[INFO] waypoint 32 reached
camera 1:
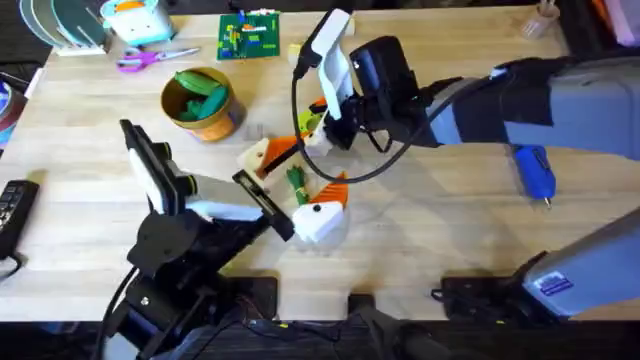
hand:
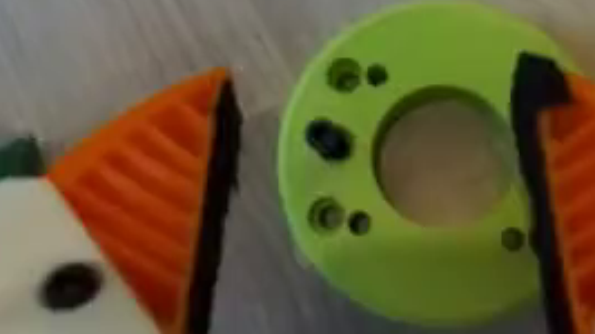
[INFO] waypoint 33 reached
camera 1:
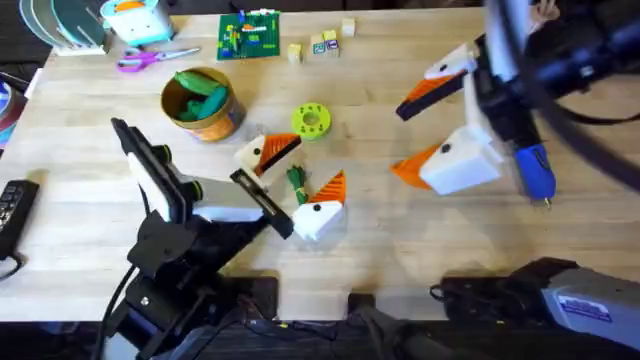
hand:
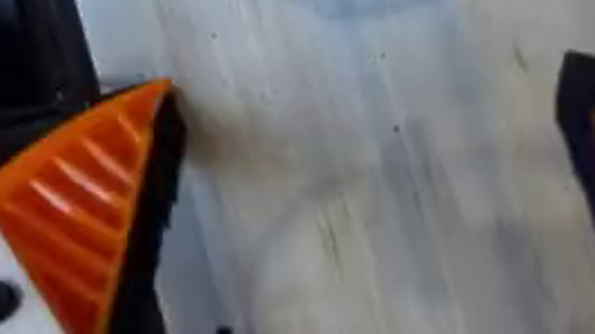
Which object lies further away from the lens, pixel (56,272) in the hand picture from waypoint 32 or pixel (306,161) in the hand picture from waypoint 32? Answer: pixel (306,161) in the hand picture from waypoint 32
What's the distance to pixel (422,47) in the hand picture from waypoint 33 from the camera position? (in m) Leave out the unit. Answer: 0.426
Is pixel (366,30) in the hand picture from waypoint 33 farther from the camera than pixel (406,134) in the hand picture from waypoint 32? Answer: Yes
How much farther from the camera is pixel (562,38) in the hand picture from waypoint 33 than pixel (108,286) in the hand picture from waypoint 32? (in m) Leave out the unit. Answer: 0.245
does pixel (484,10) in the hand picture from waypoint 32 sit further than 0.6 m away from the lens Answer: No
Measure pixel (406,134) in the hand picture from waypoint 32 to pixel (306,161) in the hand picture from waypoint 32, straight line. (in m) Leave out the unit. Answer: 0.033
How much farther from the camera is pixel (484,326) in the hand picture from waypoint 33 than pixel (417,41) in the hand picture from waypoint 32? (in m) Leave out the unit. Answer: 0.202
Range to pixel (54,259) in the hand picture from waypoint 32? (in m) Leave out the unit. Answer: 0.163
